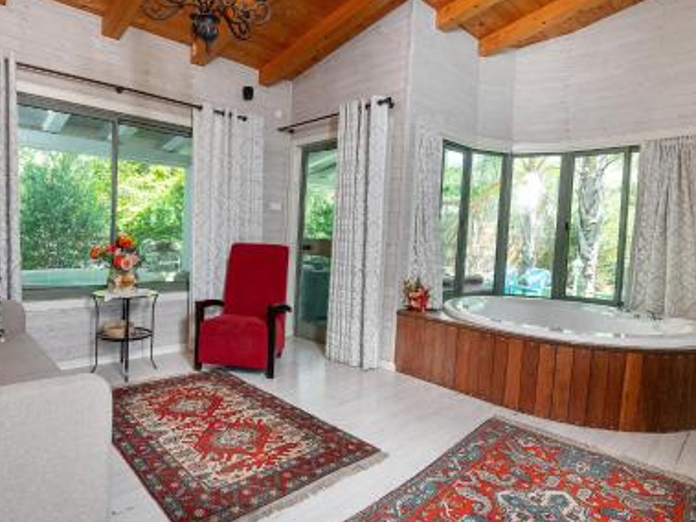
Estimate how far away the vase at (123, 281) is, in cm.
325.8
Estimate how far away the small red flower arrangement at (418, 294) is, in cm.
358.0
